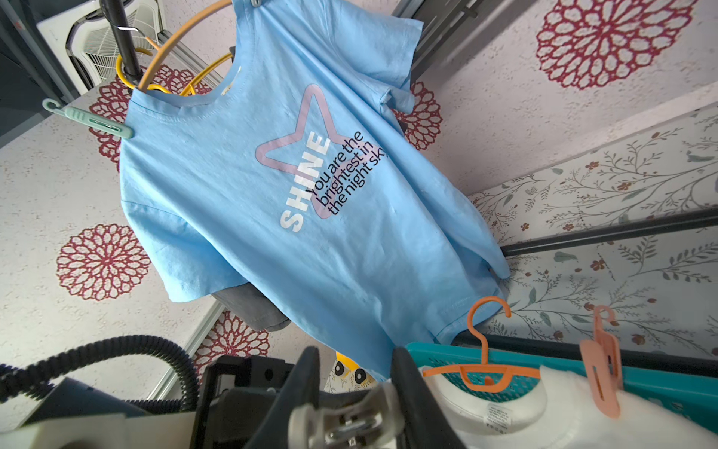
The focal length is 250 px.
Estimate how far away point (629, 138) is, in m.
0.423
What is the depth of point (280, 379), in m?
0.135
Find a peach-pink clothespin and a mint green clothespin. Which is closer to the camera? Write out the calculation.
Peach-pink clothespin: at (599, 350), depth ≈ 19.5 cm
Mint green clothespin: at (76, 114), depth ≈ 28.1 cm
Depths: 19.5 < 28.1
Closer to the camera: peach-pink clothespin
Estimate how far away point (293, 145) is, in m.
0.367
